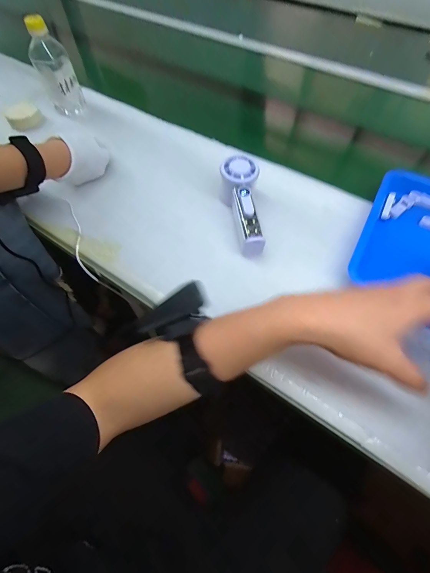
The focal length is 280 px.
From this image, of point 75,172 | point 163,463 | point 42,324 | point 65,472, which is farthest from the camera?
point 163,463

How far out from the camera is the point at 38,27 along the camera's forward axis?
0.479 metres

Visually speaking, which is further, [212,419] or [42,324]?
[212,419]

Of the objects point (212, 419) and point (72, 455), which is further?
point (212, 419)

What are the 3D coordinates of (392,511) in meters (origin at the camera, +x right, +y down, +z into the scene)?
(0.367, 0.467, 0.571)

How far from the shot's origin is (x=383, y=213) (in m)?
0.426

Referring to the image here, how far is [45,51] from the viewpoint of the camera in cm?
47.5

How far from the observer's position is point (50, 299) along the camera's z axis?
1.705 feet

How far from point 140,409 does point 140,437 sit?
52.3 cm

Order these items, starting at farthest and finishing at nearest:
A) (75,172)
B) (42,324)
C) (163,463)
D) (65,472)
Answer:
1. (163,463)
2. (65,472)
3. (42,324)
4. (75,172)

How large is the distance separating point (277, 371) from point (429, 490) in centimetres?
16.6

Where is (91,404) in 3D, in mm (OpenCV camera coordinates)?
(-115, 109, 256)

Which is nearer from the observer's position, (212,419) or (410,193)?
(410,193)

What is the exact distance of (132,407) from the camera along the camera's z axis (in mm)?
265

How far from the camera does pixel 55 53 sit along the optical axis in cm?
49.7

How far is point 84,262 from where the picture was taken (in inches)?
16.20

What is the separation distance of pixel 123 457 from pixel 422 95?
1.110m

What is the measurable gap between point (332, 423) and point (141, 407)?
20.1cm

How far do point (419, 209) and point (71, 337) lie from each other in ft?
2.488

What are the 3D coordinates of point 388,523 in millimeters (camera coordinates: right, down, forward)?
(354, 485, 563)

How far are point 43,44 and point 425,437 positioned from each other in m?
0.779

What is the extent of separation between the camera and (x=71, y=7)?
944 mm

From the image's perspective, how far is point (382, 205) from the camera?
0.426 meters
